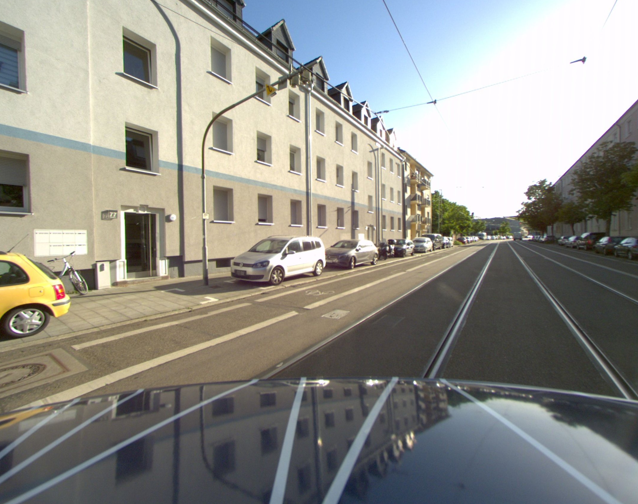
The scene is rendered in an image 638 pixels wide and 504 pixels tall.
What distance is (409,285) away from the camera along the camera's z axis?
32.2 ft

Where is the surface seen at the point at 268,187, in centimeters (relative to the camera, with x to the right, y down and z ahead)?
(-259, -324, 1347)

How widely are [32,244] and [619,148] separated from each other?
40.0 metres

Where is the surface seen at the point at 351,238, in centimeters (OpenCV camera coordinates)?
(251, -113, 2151)

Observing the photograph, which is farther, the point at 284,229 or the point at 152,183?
the point at 284,229

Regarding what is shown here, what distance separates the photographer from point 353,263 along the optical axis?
1380 centimetres

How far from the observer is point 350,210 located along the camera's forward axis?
70.0 feet

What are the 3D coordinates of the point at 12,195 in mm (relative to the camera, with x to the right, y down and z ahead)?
(-7875, -1452, 6459)

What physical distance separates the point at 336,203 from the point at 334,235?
230 cm

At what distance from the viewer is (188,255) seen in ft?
32.8

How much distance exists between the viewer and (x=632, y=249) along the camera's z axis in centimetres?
1815

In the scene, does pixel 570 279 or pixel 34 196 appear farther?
pixel 570 279

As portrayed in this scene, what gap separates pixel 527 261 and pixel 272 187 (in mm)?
16887

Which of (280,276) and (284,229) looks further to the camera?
(284,229)

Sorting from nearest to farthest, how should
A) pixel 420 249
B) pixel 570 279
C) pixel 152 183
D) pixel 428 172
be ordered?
pixel 152 183
pixel 570 279
pixel 420 249
pixel 428 172

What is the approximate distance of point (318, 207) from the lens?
54.1 feet

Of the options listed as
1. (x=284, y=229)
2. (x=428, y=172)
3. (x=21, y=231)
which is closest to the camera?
(x=21, y=231)

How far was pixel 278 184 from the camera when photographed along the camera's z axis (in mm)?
14095

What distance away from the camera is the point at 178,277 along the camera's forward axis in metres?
9.91

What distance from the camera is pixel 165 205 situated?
363 inches

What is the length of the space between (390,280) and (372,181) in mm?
16084

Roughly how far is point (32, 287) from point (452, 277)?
12.7 metres

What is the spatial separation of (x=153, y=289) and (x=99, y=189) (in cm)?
340
